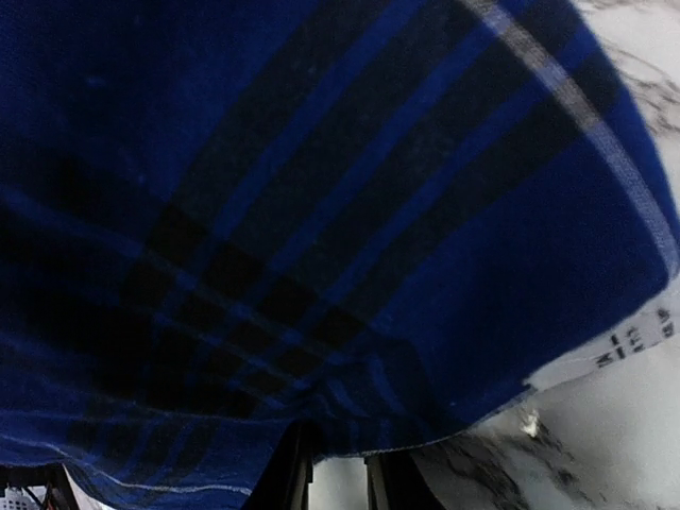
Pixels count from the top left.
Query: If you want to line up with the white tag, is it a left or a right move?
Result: right
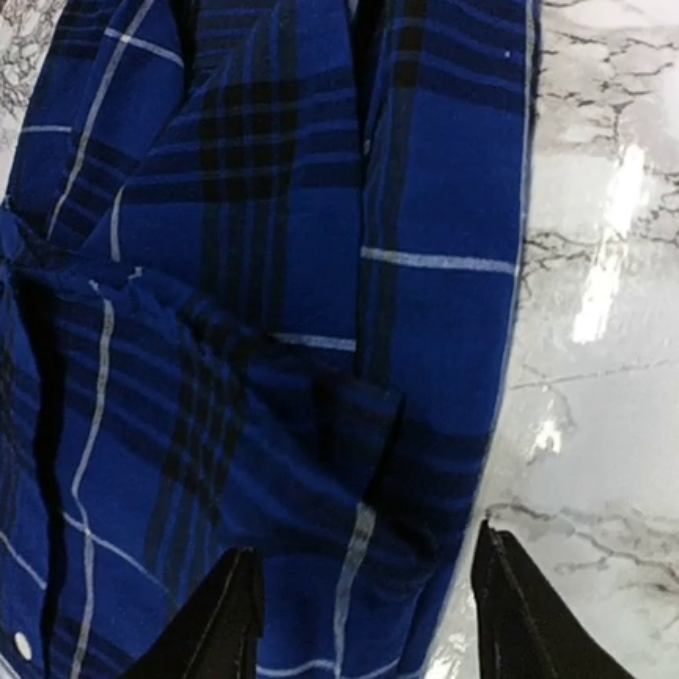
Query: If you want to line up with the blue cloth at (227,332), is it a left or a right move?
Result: left
